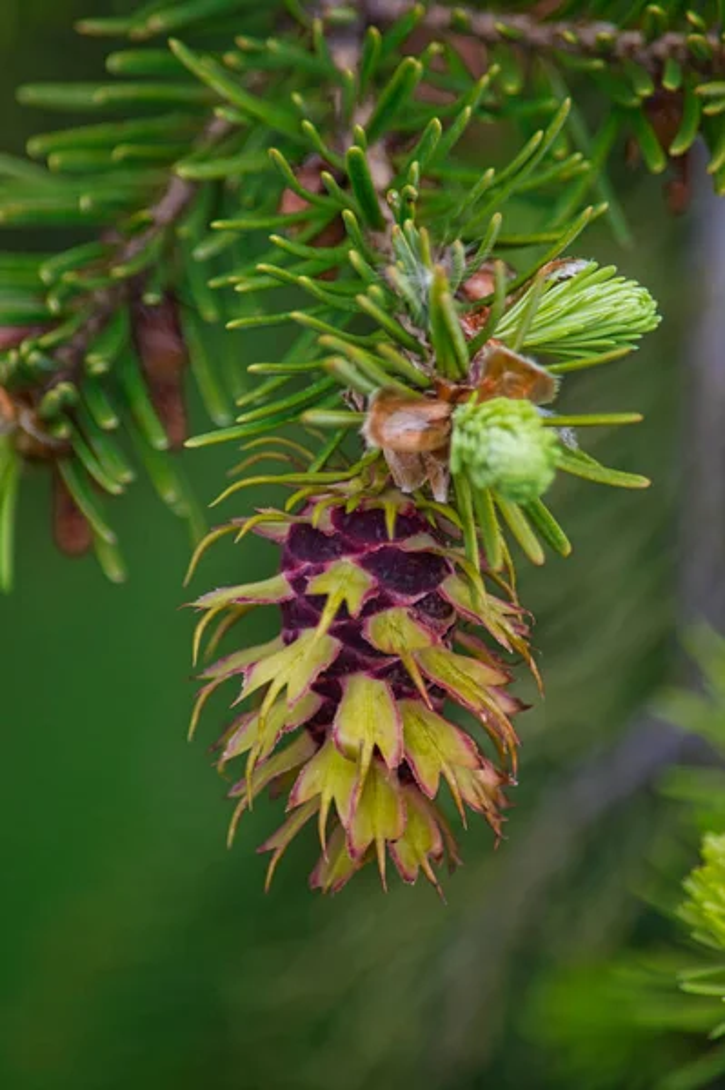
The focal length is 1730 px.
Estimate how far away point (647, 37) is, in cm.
22.9
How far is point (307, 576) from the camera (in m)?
0.192
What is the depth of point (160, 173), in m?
0.242
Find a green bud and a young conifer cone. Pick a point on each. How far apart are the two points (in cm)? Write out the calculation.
Green bud: pixel (504, 447), depth ~ 17.0 cm
Young conifer cone: pixel (371, 687), depth ~ 18.9 cm
Difference across the image ~ 2.8 cm
Depth difference = 18.9 - 17.0 = 1.9 cm
Total distance = sqrt(difference across the image**2 + depth difference**2) = sqrt(2.8**2 + 1.9**2) = 3.4 cm
